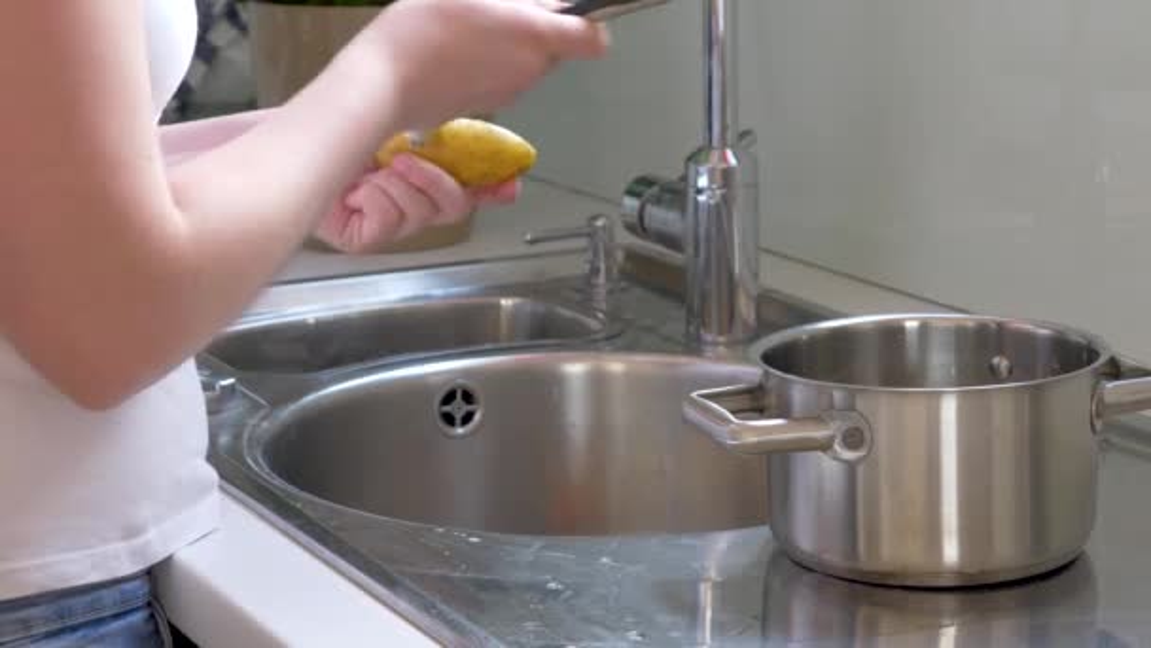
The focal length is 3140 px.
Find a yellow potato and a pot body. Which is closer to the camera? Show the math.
Yellow potato: at (468, 152), depth ≈ 195.9 cm
Pot body: at (941, 484), depth ≈ 168.0 cm
Depths: 168.0 < 195.9
Closer to the camera: pot body
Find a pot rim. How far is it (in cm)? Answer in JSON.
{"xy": [896, 317], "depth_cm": 187.2}
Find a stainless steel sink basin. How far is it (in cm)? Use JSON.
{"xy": [519, 448], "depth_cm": 230.4}
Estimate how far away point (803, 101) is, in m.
2.47
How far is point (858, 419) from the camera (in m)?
1.69
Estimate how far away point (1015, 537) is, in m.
1.69
